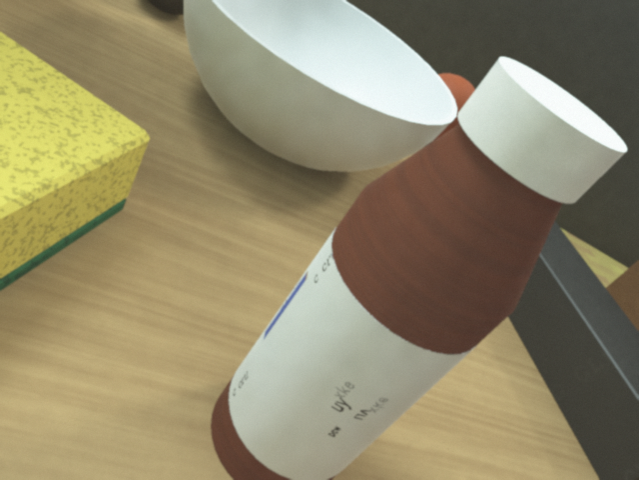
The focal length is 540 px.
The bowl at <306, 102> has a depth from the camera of 24.2 cm.
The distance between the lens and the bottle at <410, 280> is 10.9 cm.
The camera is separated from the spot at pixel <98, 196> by 18.7 cm.
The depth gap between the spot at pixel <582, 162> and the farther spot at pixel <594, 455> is 14.9 cm.
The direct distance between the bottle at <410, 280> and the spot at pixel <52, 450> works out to 10.4 cm.
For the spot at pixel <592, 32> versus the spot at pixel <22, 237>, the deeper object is the spot at pixel <592, 32>.
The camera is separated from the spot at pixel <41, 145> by 16.4 cm.
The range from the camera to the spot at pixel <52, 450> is 14.1 cm.
